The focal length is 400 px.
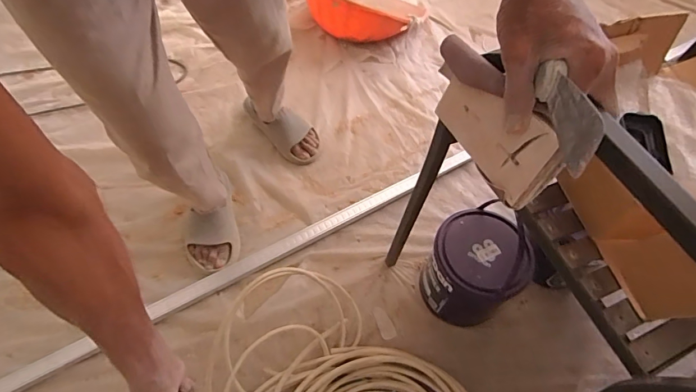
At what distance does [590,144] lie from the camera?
253 mm

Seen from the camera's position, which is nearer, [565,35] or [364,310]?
[565,35]

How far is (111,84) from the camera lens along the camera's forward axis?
18.42 inches

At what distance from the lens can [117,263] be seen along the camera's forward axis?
0.37 meters

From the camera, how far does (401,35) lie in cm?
131.6

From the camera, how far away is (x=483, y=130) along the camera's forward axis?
1.214 feet

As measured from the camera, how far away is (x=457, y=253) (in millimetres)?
747

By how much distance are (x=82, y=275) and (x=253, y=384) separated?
1.773 feet

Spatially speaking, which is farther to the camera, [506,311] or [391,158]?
[391,158]

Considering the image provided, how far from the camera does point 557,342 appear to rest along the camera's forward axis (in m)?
0.82

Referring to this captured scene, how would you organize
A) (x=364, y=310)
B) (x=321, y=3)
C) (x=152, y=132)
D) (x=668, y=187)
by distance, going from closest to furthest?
(x=668, y=187) → (x=152, y=132) → (x=364, y=310) → (x=321, y=3)

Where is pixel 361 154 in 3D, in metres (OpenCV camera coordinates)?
(0.038, -0.115, 1.106)

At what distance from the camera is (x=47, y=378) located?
787 mm

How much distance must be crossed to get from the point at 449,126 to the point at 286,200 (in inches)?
25.96

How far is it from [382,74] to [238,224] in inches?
26.46

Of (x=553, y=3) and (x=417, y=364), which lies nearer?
(x=553, y=3)

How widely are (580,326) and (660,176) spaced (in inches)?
26.70

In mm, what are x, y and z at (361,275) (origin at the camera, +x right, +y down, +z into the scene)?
(32, 182, 923)

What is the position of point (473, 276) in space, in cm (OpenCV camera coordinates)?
(22.5, 14.4, 72.2)

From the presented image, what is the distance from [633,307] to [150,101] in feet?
2.03

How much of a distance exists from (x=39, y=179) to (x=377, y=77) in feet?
3.68

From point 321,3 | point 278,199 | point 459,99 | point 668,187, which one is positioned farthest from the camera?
point 321,3

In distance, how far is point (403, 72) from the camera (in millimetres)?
1298
